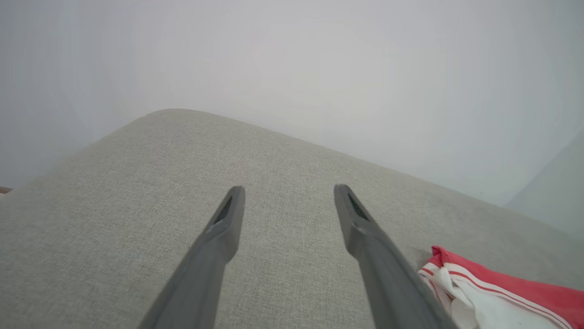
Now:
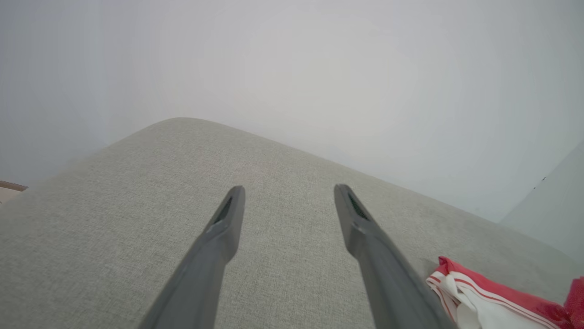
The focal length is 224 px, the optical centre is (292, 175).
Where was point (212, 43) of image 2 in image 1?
[201, 26]
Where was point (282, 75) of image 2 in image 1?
[277, 58]
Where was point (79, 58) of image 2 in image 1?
[60, 49]
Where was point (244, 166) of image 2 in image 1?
[240, 159]
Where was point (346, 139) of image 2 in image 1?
[348, 126]
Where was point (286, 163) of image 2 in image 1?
[285, 154]
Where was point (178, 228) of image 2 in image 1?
[168, 234]
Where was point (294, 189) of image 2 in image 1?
[295, 184]
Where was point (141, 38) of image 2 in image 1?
[124, 24]
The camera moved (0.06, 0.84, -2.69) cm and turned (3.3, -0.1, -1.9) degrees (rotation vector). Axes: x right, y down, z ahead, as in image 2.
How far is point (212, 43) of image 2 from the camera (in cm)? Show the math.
In image 1: (201, 26)
Lens distortion: small
Without the rotation = (201, 26) rotated by (-3.3, 0.1, 1.9) degrees = (209, 41)
Shift in x = 209 − 212 = -3 px, too small to triangulate
Estimated depth ≈ 55.9 cm
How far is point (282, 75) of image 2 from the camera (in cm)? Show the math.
In image 1: (277, 58)
Lens distortion: small
Without the rotation = (277, 58) rotated by (-3.3, 0.1, 1.9) degrees = (281, 74)
Shift in x = 281 − 282 = -1 px, too small to triangulate
Estimated depth ≈ 58.2 cm
